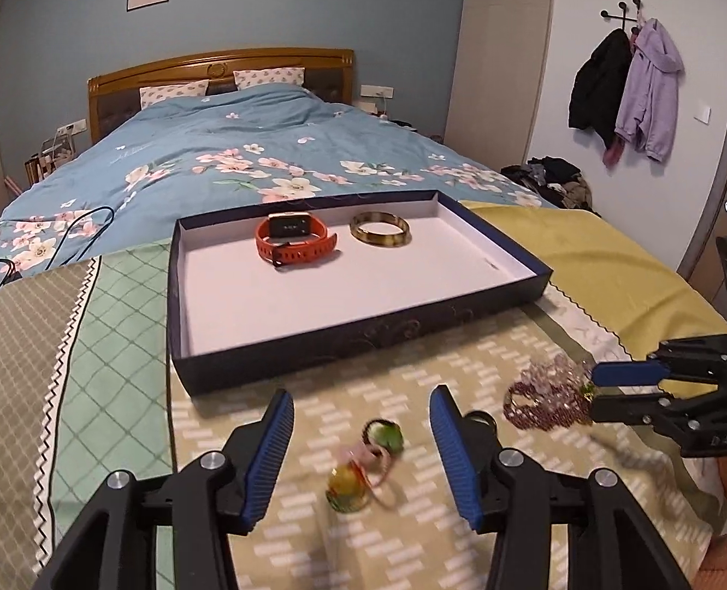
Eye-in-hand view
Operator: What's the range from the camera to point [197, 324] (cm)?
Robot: 21.7 cm
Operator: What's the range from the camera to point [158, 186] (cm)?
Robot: 54.1 cm
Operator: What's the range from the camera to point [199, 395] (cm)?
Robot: 17.1 cm
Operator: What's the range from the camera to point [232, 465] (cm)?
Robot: 7.2 cm
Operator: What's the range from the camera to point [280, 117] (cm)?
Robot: 146.4 cm
